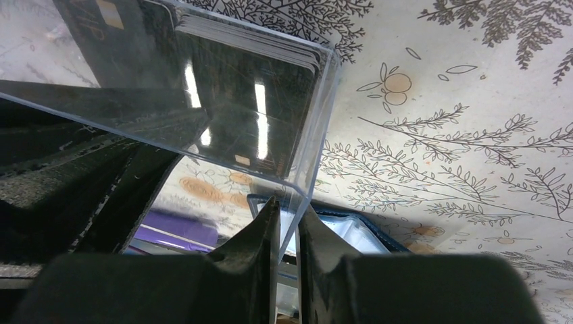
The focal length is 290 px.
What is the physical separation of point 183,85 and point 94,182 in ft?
0.18

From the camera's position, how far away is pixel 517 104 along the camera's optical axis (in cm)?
10.9

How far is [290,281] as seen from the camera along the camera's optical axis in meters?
0.45

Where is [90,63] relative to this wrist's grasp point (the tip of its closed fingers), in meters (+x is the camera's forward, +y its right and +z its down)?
(0.001, -0.103, -0.071)

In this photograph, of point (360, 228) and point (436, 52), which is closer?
point (436, 52)

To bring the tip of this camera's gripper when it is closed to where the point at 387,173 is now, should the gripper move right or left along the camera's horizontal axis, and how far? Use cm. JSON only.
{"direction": "right", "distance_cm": 5.6}

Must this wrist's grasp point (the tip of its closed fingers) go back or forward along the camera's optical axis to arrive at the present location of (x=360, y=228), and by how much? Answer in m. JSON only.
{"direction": "forward", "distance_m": 0.061}

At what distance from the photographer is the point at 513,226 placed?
0.17 metres

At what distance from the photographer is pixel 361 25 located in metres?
0.10

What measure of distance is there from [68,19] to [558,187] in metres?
0.24

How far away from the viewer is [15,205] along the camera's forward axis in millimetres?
90

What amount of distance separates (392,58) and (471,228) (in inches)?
5.58

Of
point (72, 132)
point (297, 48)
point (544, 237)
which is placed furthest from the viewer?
point (544, 237)

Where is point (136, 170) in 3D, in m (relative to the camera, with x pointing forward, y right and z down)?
(0.121, -0.063, 0.002)

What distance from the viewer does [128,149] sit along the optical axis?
11.1cm

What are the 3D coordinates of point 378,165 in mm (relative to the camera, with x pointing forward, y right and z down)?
(161, 49, 0)

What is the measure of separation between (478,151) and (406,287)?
0.421ft

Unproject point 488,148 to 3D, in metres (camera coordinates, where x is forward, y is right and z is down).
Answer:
(0.130, 0.090, -0.007)

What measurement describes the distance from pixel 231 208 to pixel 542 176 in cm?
22.3

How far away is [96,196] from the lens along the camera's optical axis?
4.23 inches

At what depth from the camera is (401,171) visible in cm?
16.1

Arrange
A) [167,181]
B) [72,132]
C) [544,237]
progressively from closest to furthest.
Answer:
[72,132] < [544,237] < [167,181]

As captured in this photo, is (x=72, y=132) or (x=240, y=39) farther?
(x=240, y=39)

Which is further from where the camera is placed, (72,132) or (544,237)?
(544,237)

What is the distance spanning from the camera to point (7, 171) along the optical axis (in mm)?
75

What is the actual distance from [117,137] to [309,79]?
0.08 metres

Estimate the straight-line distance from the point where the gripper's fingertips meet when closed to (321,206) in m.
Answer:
0.08
